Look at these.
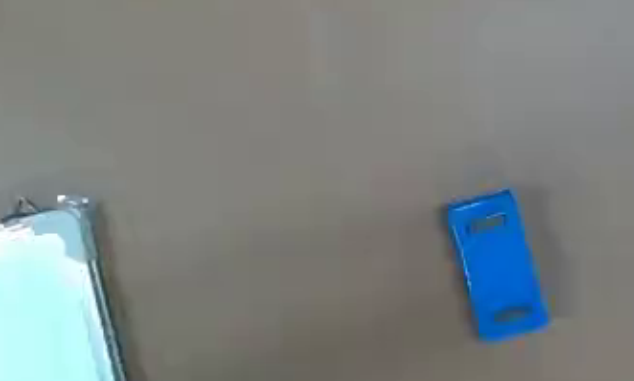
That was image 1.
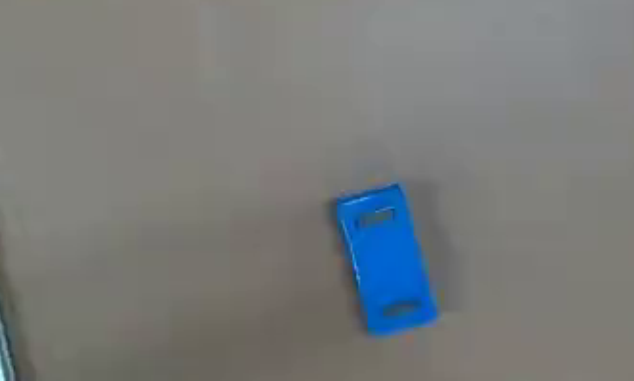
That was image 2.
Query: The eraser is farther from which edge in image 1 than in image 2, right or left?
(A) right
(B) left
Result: (B) left
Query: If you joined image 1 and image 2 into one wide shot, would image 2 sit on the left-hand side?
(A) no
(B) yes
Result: (A) no
